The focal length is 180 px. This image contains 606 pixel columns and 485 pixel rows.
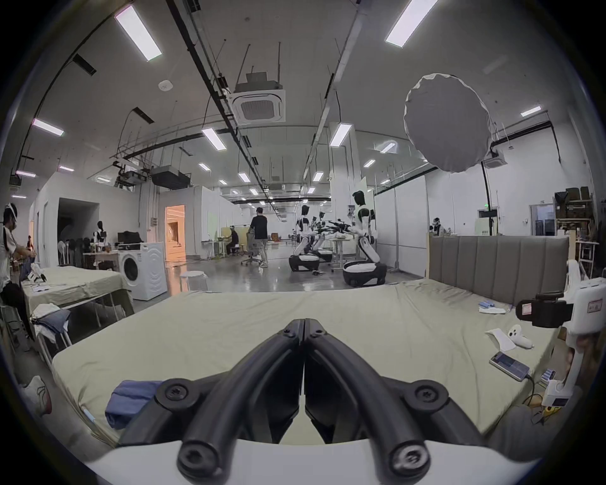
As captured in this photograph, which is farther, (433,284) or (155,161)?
(155,161)

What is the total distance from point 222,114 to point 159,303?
4.048m

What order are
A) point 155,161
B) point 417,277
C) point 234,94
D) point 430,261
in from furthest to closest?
point 155,161 > point 417,277 > point 234,94 > point 430,261

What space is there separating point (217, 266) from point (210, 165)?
562.1 cm

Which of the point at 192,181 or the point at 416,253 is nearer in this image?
the point at 416,253

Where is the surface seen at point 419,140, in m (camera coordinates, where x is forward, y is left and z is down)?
(1.199, -1.033, -0.906)

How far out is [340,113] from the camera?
518.2 centimetres

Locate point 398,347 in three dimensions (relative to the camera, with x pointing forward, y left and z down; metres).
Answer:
(0.473, -0.315, 0.343)

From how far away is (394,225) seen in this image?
11.751 feet

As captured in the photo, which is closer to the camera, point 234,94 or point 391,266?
point 234,94

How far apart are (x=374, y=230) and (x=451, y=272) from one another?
11.681 feet

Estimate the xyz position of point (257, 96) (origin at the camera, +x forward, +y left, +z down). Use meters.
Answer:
(2.341, 0.784, -2.521)

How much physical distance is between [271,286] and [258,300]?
7.321 ft

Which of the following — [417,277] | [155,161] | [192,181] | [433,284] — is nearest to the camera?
[433,284]

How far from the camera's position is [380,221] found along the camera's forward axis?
166.85 inches

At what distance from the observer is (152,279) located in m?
2.015

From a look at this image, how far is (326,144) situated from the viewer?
6790 mm

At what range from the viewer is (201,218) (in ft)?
21.754

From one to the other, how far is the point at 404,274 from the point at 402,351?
325.4cm

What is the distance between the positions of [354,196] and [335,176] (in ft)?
13.187

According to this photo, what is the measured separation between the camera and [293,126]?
626.6 cm

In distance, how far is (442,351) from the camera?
0.382m

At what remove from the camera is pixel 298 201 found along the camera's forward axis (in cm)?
831.7
